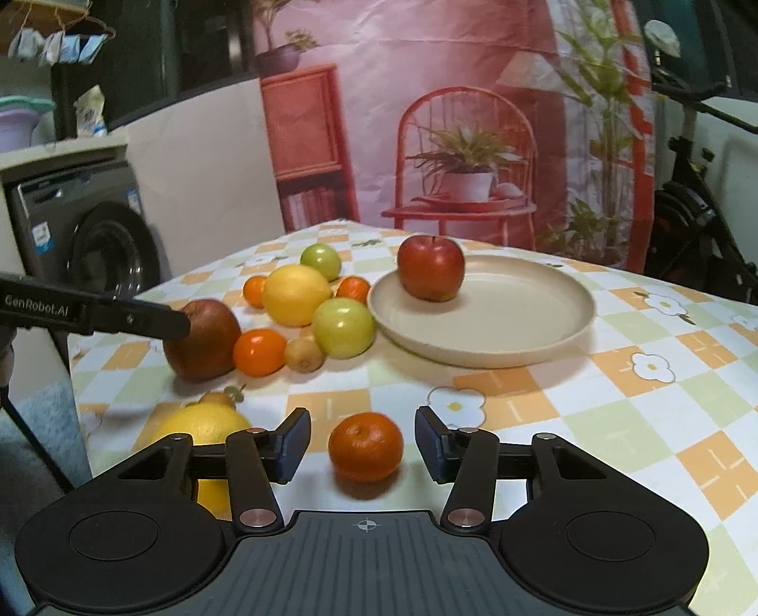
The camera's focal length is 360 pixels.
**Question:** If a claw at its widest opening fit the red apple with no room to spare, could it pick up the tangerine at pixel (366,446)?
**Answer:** yes

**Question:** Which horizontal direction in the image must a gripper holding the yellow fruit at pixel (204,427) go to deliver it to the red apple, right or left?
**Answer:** right

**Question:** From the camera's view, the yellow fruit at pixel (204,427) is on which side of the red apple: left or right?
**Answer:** left

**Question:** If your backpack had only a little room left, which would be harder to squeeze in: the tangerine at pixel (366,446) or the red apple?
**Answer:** the red apple

